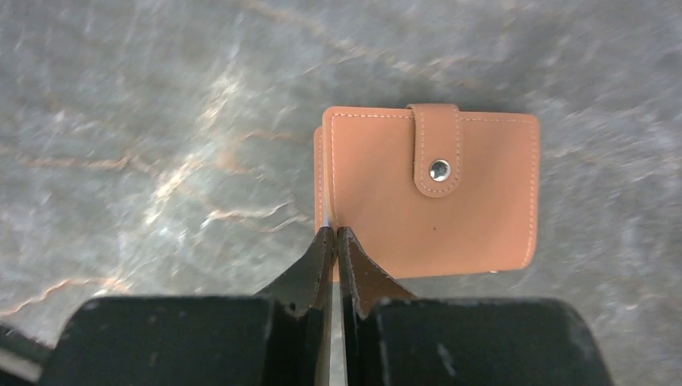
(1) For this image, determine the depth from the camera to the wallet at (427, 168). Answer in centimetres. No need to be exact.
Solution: 15 cm
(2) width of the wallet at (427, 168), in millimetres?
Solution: 104 mm
